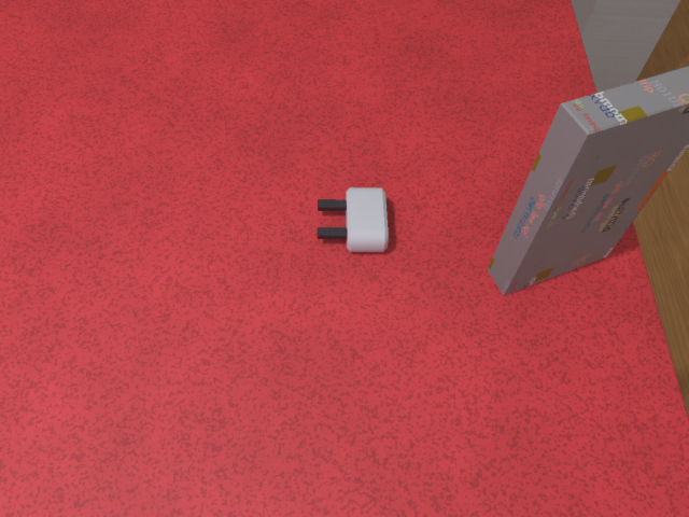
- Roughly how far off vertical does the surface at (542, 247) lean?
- 0 degrees.
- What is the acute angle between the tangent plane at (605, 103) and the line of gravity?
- 90 degrees.
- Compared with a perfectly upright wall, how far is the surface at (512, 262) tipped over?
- 0 degrees.
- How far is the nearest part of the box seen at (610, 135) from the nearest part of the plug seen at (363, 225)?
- 0.063 m.
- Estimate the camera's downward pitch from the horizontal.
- 57 degrees.
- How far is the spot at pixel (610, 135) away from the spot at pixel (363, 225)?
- 0.150 m.
